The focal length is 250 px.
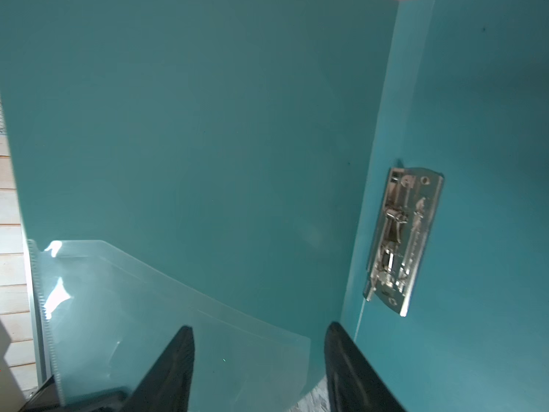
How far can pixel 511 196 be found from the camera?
132 millimetres

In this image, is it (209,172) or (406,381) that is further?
(406,381)

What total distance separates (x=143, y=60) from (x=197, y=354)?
177 mm

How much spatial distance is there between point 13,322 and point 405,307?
82.4 cm

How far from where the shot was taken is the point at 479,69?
0.14m

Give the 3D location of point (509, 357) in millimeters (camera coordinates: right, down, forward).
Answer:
(117, 71, 138)

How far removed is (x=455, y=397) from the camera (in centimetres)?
16.0

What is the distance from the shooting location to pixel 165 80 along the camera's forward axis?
102 millimetres

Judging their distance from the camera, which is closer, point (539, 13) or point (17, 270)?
point (539, 13)

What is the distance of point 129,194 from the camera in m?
0.11

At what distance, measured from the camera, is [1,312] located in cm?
52.8

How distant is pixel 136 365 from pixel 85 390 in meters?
0.04

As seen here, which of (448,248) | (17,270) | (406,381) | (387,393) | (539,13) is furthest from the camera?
(17,270)

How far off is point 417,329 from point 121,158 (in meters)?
0.20

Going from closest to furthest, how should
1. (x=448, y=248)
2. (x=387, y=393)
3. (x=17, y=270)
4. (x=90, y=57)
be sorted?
(x=387, y=393) → (x=90, y=57) → (x=448, y=248) → (x=17, y=270)

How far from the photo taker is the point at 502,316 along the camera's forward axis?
139mm

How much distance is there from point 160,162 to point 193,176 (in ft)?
0.05

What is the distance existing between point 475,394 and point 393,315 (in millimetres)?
54

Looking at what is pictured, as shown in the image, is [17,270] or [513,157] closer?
[513,157]

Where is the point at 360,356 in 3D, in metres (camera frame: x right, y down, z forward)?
(0.025, 0.042, 0.078)

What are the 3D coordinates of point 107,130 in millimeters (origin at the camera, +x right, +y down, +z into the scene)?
(-72, -30, 99)

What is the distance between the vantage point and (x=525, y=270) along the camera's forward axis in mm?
130

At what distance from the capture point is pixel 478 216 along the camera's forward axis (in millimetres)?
145
